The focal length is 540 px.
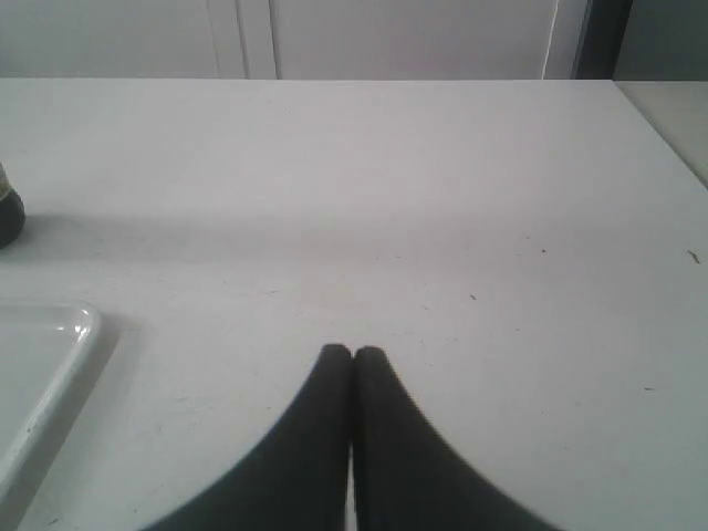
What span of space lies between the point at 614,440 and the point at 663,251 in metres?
0.185

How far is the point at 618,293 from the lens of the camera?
0.373m

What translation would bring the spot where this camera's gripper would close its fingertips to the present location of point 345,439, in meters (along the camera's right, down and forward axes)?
(-0.001, 0.000, -0.031)

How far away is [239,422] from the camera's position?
0.293m

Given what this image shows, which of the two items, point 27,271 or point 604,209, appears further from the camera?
point 604,209

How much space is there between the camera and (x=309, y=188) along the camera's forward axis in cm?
48.7

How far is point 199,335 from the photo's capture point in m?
0.343

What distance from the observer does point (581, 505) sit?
0.257 metres

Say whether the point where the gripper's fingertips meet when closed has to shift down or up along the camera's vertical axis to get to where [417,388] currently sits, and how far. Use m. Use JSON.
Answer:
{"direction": "down", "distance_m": 0.051}

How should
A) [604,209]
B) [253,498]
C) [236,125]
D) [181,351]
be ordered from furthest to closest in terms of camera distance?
[236,125] → [604,209] → [181,351] → [253,498]

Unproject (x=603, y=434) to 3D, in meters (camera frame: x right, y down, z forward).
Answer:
(0.131, 0.100, 0.287)

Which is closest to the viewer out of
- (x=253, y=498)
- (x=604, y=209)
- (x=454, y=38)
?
(x=253, y=498)

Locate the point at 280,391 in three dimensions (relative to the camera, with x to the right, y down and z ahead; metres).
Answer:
(-0.041, 0.084, 0.309)

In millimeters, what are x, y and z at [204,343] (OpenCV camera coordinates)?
(-92, 62, 338)

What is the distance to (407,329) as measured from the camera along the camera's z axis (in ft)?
1.138

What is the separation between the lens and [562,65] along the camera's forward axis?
79.9 cm

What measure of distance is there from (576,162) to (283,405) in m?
0.373

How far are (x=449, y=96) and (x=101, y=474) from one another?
536 mm

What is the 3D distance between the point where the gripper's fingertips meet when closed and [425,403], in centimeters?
19.5

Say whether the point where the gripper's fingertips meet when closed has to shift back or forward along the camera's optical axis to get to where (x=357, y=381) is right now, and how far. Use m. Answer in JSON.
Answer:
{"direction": "back", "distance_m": 0.021}

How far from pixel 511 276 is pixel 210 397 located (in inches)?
8.61

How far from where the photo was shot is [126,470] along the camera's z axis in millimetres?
271

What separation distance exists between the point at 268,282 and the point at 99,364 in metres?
0.117

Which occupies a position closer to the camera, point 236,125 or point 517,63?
point 236,125

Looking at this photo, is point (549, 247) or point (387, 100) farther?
point (387, 100)

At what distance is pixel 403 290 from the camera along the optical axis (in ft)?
1.234
